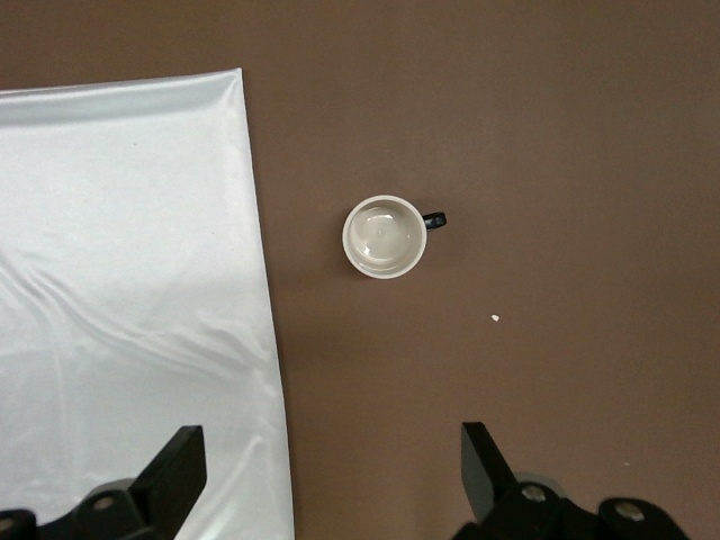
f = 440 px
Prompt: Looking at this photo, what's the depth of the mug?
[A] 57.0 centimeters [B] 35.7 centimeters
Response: [A] 57.0 centimeters

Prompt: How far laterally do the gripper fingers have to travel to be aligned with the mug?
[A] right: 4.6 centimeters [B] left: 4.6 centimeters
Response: [A] right: 4.6 centimeters

